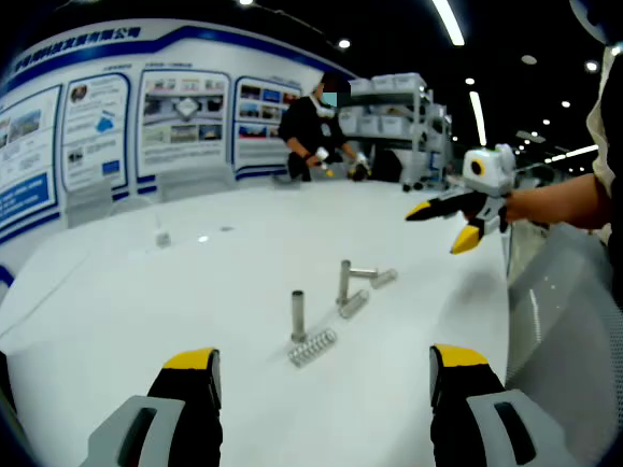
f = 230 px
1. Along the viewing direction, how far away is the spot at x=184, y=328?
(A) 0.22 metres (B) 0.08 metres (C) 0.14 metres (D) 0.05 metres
(A)
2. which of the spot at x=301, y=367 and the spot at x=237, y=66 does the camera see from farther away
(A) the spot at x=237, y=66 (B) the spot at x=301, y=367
(A)
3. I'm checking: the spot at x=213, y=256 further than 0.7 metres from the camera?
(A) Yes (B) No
(B)
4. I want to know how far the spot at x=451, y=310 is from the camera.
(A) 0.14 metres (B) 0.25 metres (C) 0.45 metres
(B)
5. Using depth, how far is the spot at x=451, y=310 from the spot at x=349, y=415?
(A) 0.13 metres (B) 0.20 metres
(B)
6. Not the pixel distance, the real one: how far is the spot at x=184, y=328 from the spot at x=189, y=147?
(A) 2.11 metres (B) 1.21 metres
(A)
